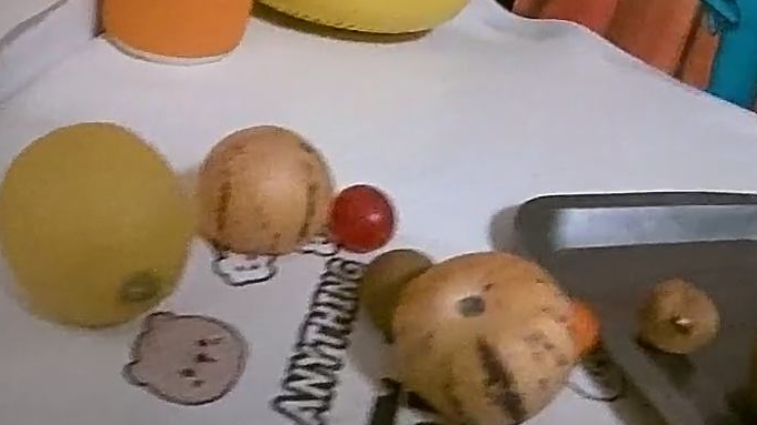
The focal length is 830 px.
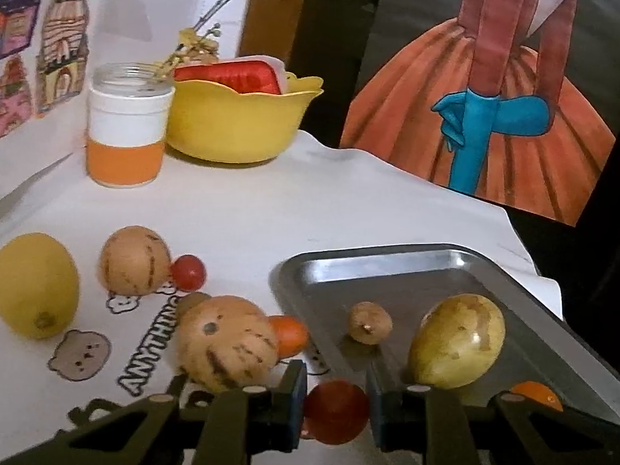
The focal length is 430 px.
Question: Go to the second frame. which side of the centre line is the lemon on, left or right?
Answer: Left.

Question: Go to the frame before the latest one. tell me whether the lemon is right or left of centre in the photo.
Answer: Left.

